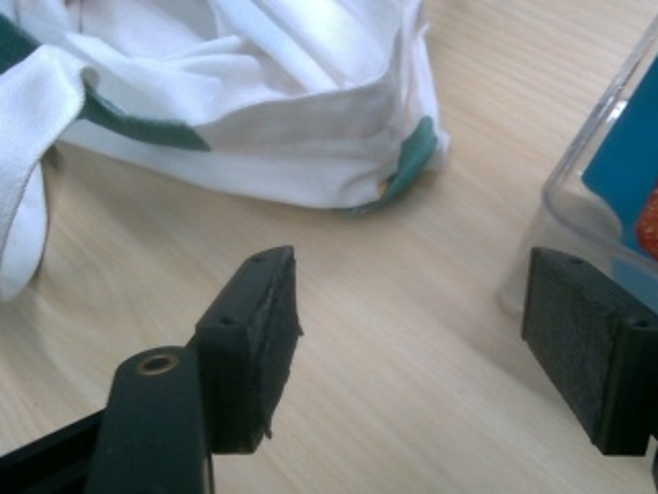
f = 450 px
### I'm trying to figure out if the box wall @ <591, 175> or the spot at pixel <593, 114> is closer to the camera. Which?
the box wall @ <591, 175>

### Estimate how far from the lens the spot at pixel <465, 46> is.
27.3 centimetres

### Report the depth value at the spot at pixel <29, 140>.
15.3 centimetres

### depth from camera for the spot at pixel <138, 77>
22.0 centimetres

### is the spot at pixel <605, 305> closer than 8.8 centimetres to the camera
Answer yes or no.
yes

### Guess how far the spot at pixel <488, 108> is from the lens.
24.8 centimetres

